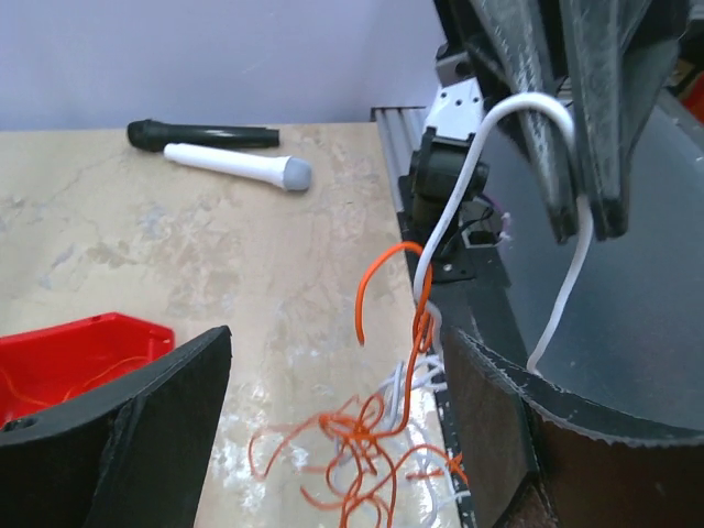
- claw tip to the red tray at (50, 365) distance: 41.1 cm
